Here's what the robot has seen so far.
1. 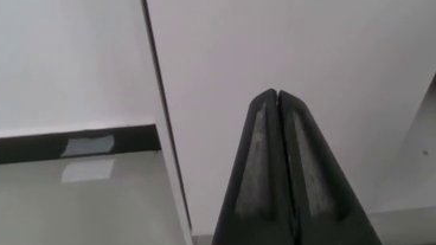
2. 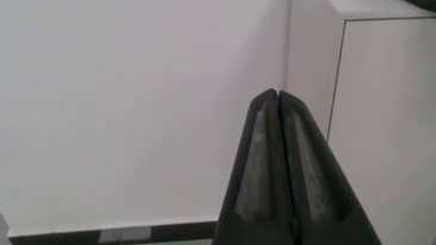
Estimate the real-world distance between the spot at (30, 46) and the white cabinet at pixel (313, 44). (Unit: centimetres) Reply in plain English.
The distance is about 39.8 centimeters.
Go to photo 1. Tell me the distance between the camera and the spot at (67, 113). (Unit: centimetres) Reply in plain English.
Depth: 57.5 centimeters.
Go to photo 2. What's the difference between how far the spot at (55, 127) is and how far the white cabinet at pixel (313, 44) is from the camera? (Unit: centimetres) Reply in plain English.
About 21.9 centimeters further away.
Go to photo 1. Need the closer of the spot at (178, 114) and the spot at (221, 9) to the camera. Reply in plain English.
Looks like the spot at (221, 9).
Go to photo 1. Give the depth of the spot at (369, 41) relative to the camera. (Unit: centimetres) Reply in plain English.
Roughly 26.8 centimeters from the viewpoint.
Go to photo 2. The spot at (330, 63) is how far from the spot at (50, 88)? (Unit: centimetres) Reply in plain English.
43.6 centimeters or so.
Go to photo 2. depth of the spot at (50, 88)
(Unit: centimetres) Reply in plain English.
Its depth is about 61.2 centimeters.
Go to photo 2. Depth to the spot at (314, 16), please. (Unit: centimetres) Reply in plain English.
It's about 42.4 centimeters away.
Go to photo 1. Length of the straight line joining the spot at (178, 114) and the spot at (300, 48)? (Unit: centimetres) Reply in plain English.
~10.4 centimeters
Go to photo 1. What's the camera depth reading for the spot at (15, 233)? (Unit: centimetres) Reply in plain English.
54.7 centimeters or so.
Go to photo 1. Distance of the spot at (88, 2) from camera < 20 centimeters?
No
